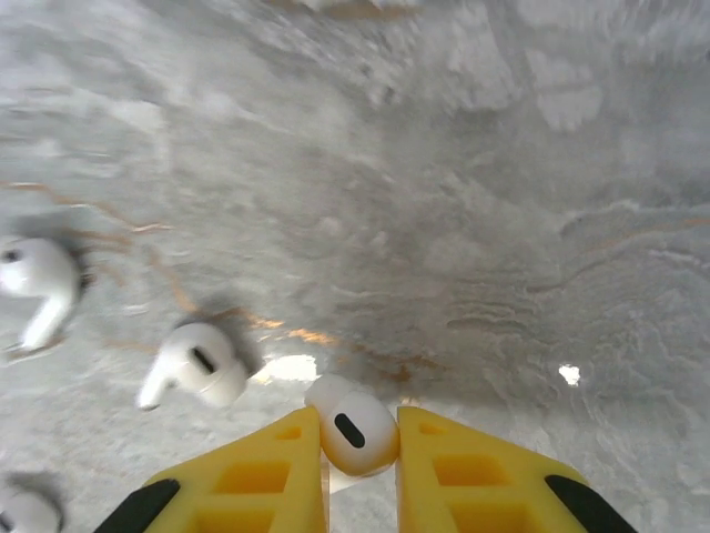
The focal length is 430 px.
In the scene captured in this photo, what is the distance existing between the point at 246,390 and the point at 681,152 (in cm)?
11.1

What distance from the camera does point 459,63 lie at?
85mm

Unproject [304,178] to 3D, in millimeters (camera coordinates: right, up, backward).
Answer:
(-12, 20, -97)

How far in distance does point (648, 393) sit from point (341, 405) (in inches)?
2.69

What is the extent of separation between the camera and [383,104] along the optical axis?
0.090 metres

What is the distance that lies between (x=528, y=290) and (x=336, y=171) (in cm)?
4.9

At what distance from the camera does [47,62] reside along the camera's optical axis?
0.101m

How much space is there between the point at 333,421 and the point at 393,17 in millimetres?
81

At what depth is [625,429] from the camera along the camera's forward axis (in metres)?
0.098

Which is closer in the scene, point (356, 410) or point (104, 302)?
point (356, 410)

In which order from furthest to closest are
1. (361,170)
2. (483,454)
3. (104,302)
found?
1. (104,302)
2. (361,170)
3. (483,454)

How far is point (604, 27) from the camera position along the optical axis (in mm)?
79

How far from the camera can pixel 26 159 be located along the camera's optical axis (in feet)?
0.356

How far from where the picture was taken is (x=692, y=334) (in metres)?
0.090

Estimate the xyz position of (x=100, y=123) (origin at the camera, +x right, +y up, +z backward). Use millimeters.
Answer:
(-61, 34, -102)

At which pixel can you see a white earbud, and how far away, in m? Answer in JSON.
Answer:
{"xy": [356, 438], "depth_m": 0.083}

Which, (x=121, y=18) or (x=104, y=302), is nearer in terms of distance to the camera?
(x=121, y=18)

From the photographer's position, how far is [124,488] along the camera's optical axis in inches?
5.19
